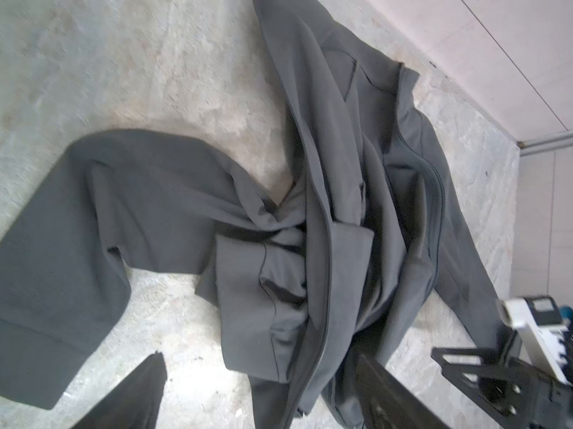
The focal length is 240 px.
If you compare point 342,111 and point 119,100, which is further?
point 342,111

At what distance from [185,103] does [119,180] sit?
0.102 metres

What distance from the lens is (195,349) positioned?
0.246 meters

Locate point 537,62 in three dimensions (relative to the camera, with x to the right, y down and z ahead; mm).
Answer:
(472, -270, 522)

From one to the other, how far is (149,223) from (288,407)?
22.4cm

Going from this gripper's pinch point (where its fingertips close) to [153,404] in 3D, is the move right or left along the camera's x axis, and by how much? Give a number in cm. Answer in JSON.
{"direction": "left", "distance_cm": 3.4}

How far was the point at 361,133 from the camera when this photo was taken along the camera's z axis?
337mm

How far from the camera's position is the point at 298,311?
0.239 metres

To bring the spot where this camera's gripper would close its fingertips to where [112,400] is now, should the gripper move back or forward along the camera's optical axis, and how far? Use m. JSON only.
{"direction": "back", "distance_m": 0.032}

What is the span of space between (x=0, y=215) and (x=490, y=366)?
20.43 inches

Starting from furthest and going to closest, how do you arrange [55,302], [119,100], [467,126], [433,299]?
[467,126] > [433,299] > [119,100] > [55,302]

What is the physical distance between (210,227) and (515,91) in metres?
0.716

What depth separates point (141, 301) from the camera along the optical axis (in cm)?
22.1

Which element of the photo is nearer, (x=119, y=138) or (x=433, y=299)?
(x=119, y=138)

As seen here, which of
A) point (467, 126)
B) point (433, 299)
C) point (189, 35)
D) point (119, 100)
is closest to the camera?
point (119, 100)

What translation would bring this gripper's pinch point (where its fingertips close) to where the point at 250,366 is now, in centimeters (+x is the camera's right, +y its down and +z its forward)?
(-2.6, 8.4, 13.5)

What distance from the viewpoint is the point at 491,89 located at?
0.593m

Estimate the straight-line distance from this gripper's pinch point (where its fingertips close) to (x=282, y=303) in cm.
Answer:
14.3

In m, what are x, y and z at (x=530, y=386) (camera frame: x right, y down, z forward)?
(0.261, 0.174, 0.278)

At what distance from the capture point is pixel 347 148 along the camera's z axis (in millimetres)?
274

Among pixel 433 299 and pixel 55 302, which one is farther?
pixel 433 299

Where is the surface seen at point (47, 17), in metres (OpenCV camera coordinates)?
(-0.208, -0.161, 0.196)

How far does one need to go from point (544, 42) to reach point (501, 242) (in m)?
0.400

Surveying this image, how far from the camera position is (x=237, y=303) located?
0.215m

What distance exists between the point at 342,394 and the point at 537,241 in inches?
27.64

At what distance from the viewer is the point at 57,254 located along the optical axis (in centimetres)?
18.8

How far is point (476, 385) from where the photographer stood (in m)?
0.313
